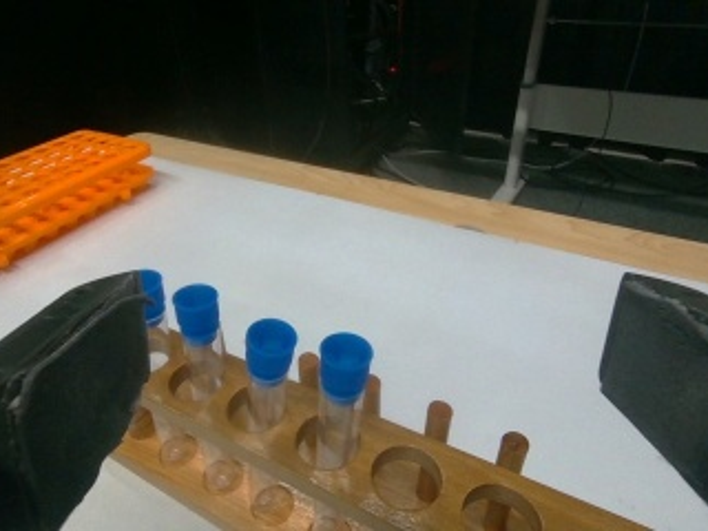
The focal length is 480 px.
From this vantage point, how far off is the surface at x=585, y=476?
9.7 inches
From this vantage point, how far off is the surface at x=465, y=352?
12.4 inches
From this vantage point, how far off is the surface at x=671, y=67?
63.5 inches
